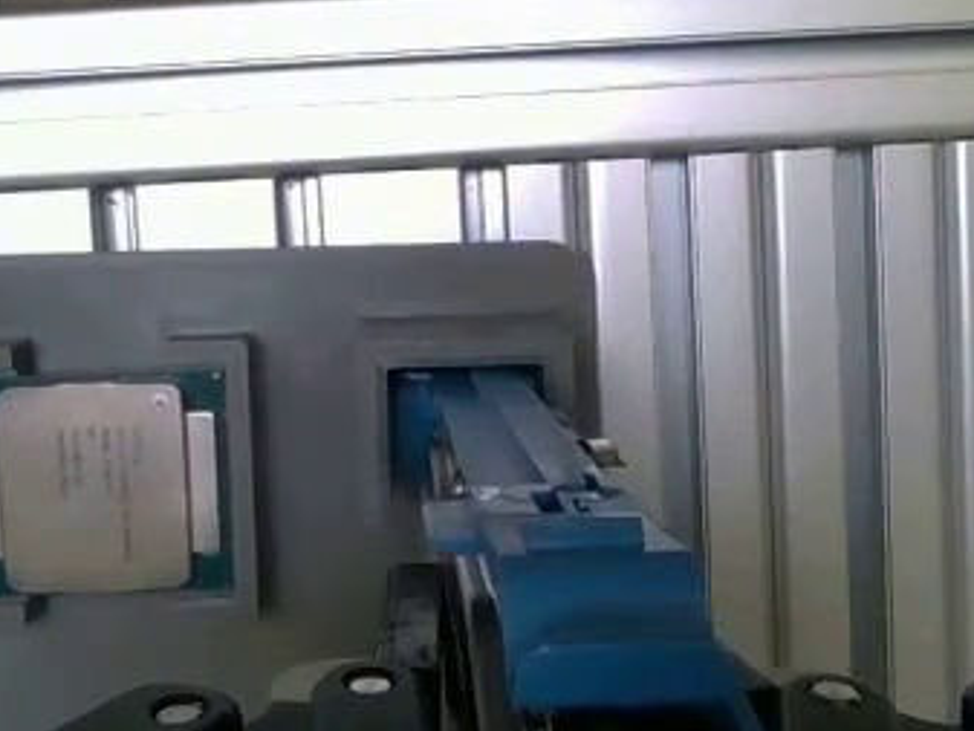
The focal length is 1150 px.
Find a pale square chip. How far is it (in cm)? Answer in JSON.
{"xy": [91, 452], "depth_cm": 22.2}
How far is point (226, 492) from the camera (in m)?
0.227
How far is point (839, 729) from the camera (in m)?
0.099
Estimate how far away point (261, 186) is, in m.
0.242
